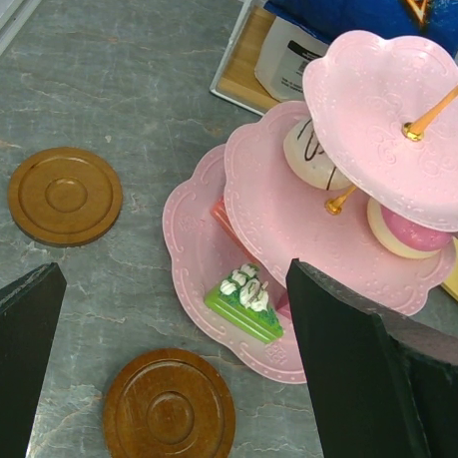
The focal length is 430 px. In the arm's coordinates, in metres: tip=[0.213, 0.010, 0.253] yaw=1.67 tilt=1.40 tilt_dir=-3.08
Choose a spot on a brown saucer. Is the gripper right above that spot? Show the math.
Brown saucer: pixel (168, 413)
Spot straight below the gripper: (116, 382)
Offset right in the image ≈ 0.043 m
Offset up in the image ≈ -0.022 m
Image right, in the arm's axes = (cos(yaw), sin(yaw)) = (cos(1.67), sin(1.67)) = (-0.099, 0.995)
Image up, in the arm's axes = (-sin(yaw), cos(yaw)) = (-0.995, -0.099)
Move = offset right × image right + offset up × image up = 0.043 × (-0.099, 0.995) + (-0.022) × (-0.995, -0.099) = (0.018, 0.045) m
Target = tip + move = (0.213, 0.010) + (0.018, 0.045) = (0.231, 0.055) m
Distance to move = √(0.018² + 0.045²) = 0.048 m
Lined up (within 0.02 m)? 0.048 ≥ 0.02, so no
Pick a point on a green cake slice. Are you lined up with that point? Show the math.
Green cake slice: pixel (247, 310)
Spot straight below the gripper: (116, 382)
Offset right in the image ≈ 0.108 m
Offset up in the image ≈ 0.059 m
Image right, in the arm's axes = (cos(yaw), sin(yaw)) = (cos(1.67), sin(1.67)) = (-0.099, 0.995)
Image up, in the arm's axes = (-sin(yaw), cos(yaw)) = (-0.995, -0.099)
Move = offset right × image right + offset up × image up = 0.108 × (-0.099, 0.995) + 0.059 × (-0.995, -0.099) = (-0.069, 0.102) m
Target = tip + move = (0.213, 0.010) + (-0.069, 0.102) = (0.144, 0.112) m
Distance to move = √((-0.069)² + 0.102²) = 0.123 m
Lined up (within 0.02 m)? 0.123 ≥ 0.02, so no
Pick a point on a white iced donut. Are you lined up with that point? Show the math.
White iced donut: pixel (311, 166)
Spot straight below the gripper: (116, 382)
Offset right in the image ≈ 0.139 m
Offset up in the image ≈ 0.155 m
Image right, in the arm's axes = (cos(yaw), sin(yaw)) = (cos(1.67), sin(1.67)) = (-0.099, 0.995)
Image up, in the arm's axes = (-sin(yaw), cos(yaw)) = (-0.995, -0.099)
Move = offset right × image right + offset up × image up = 0.139 × (-0.099, 0.995) + 0.155 × (-0.995, -0.099) = (-0.168, 0.123) m
Target = tip + move = (0.213, 0.010) + (-0.168, 0.123) = (0.045, 0.133) m
Distance to move = √((-0.168)² + 0.123²) = 0.208 m
Lined up (within 0.02 m)? 0.208 ≥ 0.02, so no
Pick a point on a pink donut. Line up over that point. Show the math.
Pink donut: pixel (409, 238)
Spot straight below the gripper: (116, 382)
Offset right in the image ≈ 0.209 m
Offset up in the image ≈ 0.093 m
Image right, in the arm's axes = (cos(yaw), sin(yaw)) = (cos(1.67), sin(1.67)) = (-0.099, 0.995)
Image up, in the arm's axes = (-sin(yaw), cos(yaw)) = (-0.995, -0.099)
Move = offset right × image right + offset up × image up = 0.209 × (-0.099, 0.995) + 0.093 × (-0.995, -0.099) = (-0.113, 0.199) m
Target = tip + move = (0.213, 0.010) + (-0.113, 0.199) = (0.100, 0.209) m
Distance to move = √((-0.113)² + 0.199²) = 0.229 m
Lined up to begin with (within 0.02 m)? 0.229 ≥ 0.02, so no
